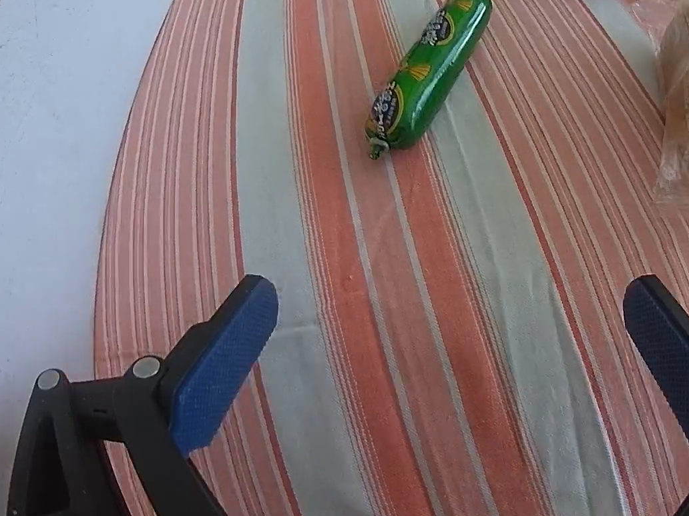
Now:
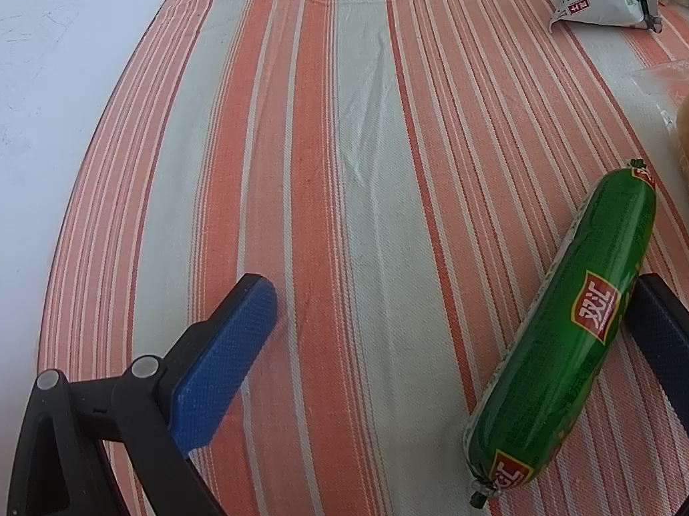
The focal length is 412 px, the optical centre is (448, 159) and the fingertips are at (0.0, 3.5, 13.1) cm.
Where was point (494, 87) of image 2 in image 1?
[522, 29]
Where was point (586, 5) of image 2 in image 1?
out of view
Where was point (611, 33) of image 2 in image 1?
out of view
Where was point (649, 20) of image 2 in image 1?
out of view
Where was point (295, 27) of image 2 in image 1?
out of view
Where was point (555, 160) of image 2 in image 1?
[576, 83]
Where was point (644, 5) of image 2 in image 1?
out of view
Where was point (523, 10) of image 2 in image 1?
out of view
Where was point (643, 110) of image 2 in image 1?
[632, 47]
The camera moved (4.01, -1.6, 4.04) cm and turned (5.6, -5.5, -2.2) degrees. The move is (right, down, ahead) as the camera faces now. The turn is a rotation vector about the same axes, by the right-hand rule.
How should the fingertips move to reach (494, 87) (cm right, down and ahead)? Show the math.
In image 1: (522, 29)
Lens distortion: small
With the camera's turn undone = (522, 29) rotated by (-5.6, 5.5, 2.2) degrees = (565, 73)
Shift in x = 565 - 494 = 71 px
Pixels from centre = 565 - 448 = 117 px
Depth = (focal length * move right - pixels from centre * move ahead) / shift = (412 * 4.01 - 117 * 4.04) / 71 = (1652.12 - 472.68) / 71 = 1179.44 / 71 = 16.6 cm
Right of the camera = (x - centre x) * depth / focal length = (494 - 448) * 16.6 / 412 = 1.9 cm
Down from the camera = (y - centre y) * depth / focal length = (87 - 159) * 16.6 / 412 = -2.9 cm
From the fingertips = (right, down, depth) - fingertips = (1.9, -2.9, 16.6) - (0.0, 3.5, 13.1) = (1.9, -6.4, 3.5) cm
Would the fingertips close on that exact spot? no
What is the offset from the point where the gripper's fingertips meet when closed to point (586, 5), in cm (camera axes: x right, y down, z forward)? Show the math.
In image 1: out of view, so can't triangulate
Estimated depth ≈ 16.7 cm
Right of the camera ≈ 6.1 cm
Down from the camera ≈ -6.9 cm
From the fingertips = (right, down, depth) - fingertips = (6.1, -6.9, 16.7) - (0.0, 3.5, 13.1) = (6.1, -10.4, 3.6) cm
Would the fingertips close on that exact spot? no
